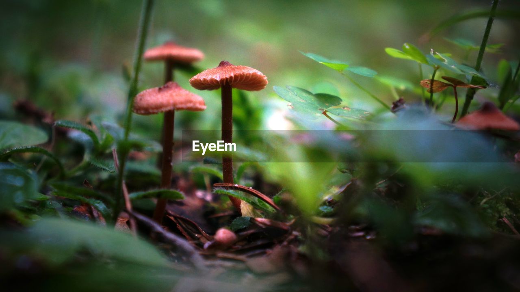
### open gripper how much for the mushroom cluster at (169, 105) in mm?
25 millimetres.

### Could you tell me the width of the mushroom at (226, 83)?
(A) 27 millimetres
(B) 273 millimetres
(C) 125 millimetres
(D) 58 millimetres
A

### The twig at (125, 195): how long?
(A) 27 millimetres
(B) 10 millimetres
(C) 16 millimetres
A

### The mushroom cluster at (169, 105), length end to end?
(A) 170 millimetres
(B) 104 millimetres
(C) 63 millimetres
C

